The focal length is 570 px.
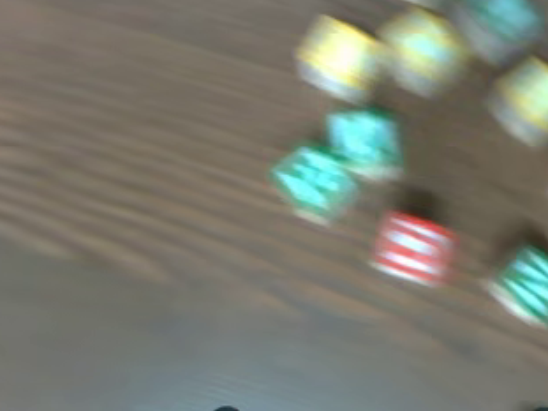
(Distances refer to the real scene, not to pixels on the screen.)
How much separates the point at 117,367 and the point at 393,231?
173mm

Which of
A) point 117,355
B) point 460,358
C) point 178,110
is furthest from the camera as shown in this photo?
point 178,110

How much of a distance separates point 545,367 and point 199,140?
0.245 metres

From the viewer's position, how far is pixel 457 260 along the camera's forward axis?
325 mm

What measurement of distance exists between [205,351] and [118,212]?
0.095m

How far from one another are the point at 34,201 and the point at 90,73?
8.3cm

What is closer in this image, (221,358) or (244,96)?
(221,358)

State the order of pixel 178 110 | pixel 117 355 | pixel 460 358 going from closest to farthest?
pixel 460 358
pixel 117 355
pixel 178 110

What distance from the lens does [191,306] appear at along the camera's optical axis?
0.339 m

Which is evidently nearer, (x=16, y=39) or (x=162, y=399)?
(x=162, y=399)

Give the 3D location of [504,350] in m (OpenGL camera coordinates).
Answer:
(0.134, -0.084, -0.313)

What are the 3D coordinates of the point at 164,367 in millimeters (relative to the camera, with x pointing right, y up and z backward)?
(-60, -92, -334)

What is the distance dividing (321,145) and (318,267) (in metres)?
0.071

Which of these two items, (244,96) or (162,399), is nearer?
(162,399)

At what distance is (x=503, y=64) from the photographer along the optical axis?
344 millimetres

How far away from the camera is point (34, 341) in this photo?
34.6cm

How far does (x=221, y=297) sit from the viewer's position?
338mm

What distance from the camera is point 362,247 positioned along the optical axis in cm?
33.4

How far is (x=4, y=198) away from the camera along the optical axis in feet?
1.194

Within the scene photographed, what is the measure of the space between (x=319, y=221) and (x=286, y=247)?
0.082ft

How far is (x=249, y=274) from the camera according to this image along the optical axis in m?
0.339

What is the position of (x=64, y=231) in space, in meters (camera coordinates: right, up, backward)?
(-0.118, -0.016, -0.356)

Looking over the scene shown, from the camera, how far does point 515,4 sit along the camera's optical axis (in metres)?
0.319
